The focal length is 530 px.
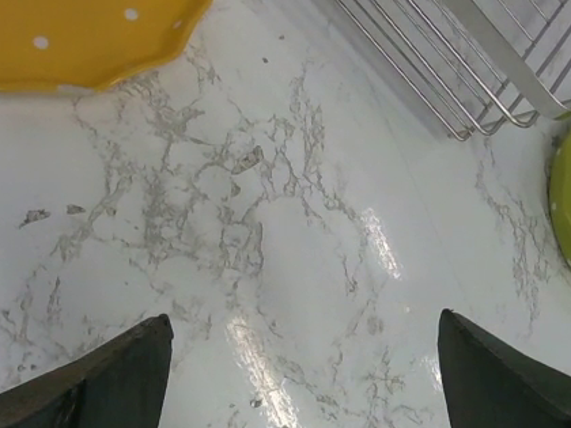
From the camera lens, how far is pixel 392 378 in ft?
1.124

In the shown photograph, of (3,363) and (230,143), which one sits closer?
(3,363)

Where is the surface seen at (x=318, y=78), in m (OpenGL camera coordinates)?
(0.023, 0.092, -0.373)

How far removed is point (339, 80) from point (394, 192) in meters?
0.087

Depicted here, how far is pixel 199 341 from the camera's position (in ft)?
0.987

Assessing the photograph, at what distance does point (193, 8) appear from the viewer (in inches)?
12.88

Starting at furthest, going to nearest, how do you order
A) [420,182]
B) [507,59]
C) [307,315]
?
[420,182], [307,315], [507,59]

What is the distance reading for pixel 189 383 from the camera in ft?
0.963

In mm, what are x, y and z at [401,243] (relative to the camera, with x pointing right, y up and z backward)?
(81, -21, -369)

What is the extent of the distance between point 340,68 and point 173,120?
0.128 meters

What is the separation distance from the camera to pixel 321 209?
13.82 inches

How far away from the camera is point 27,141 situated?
0.292 metres

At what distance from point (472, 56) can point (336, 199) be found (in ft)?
0.608

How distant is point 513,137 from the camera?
17.10 inches

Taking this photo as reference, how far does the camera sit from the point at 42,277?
278 millimetres

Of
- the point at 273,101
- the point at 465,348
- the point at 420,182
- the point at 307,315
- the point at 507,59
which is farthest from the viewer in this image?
the point at 420,182

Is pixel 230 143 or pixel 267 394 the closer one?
pixel 267 394

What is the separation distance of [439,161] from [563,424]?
1.124 ft

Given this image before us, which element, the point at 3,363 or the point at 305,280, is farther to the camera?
the point at 305,280

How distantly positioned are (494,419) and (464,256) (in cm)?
30.2

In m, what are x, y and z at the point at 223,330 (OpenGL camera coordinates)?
(-0.036, -0.068, -0.308)

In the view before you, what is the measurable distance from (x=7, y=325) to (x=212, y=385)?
111mm

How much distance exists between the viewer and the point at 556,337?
16.03 inches
